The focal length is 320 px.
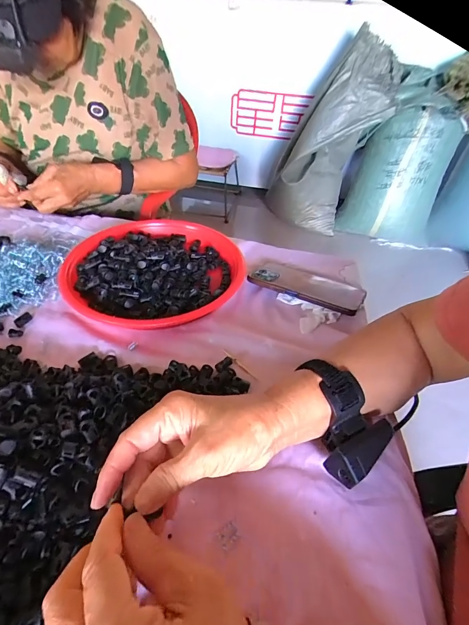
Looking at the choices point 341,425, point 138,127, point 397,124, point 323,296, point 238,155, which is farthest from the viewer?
point 238,155

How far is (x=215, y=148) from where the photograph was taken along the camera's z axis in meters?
1.806

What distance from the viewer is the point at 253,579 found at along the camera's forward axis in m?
0.240

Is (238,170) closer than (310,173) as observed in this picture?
No

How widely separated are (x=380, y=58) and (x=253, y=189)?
856 millimetres

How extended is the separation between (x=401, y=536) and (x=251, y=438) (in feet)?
0.512

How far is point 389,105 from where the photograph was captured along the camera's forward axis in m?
1.310

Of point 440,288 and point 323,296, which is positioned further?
point 440,288

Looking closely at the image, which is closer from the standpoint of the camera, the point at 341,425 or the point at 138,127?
the point at 341,425

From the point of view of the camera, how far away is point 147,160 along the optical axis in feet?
2.214

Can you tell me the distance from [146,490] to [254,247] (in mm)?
423

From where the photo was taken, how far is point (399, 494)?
28.7cm

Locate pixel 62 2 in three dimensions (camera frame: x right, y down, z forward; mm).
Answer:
(-242, -437, 458)

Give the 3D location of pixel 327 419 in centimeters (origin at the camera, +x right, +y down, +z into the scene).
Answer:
(8.1, 9.3, 28.3)

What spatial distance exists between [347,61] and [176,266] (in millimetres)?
1333

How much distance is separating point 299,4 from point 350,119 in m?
0.639

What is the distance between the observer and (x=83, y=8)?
0.497 meters

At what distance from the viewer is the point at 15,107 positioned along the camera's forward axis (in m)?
0.659

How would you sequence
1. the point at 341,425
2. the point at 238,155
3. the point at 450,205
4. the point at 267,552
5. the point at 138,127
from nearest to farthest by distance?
1. the point at 267,552
2. the point at 341,425
3. the point at 138,127
4. the point at 450,205
5. the point at 238,155

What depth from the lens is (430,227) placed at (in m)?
1.525

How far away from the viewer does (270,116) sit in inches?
66.68

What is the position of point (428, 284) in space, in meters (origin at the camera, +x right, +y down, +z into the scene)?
(0.968, -0.142, 1.624)

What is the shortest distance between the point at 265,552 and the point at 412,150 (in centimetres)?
154.1
